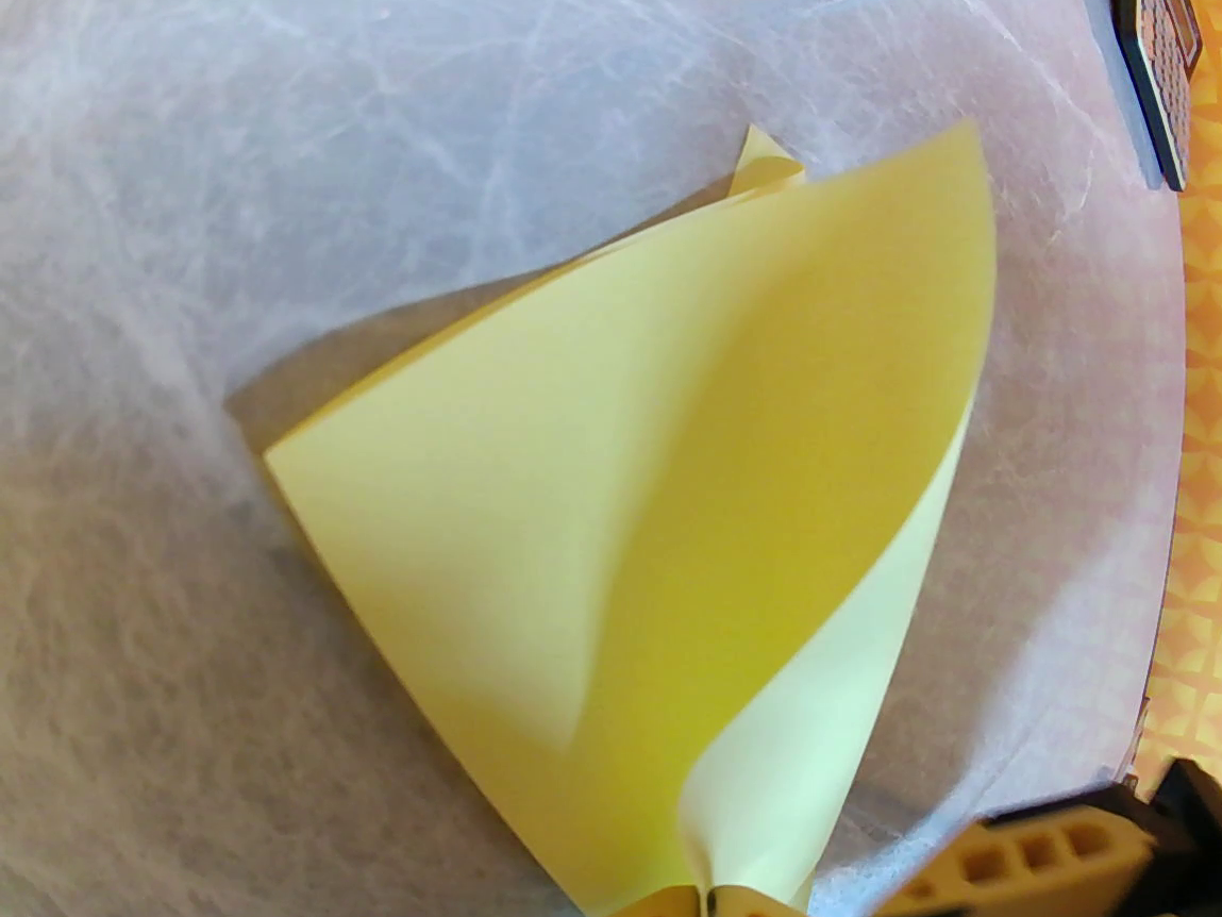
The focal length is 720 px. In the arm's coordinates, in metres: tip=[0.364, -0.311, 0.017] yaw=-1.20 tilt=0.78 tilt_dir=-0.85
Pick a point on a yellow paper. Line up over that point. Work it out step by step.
Yellow paper: at (638, 492)
Spot straight below the gripper: (631, 871)
Gap right in the picture ≈ 0.001 m
Gap up in the picture ≈ 0.053 m
Picture right, in the arm's axes = (cos(yaw), sin(yaw)) = (cos(-1.20), sin(-1.20)) = (0.362, -0.932)
Picture up, in the arm's axes = (-sin(yaw), cos(yaw)) = (0.932, 0.362)
Move = gap right · picture right + gap up · picture up = 0.001 · (0.362, -0.932) + 0.053 · (0.932, 0.362) = (0.050, 0.018) m
Target = tip + move = (0.364, -0.311) + (0.050, 0.018) = (0.414, -0.293) m
Distance to move = √(0.050² + 0.018²) = 0.053 m
Lined up before moving (within 0.02 m)? 0.053 ≥ 0.02, so no
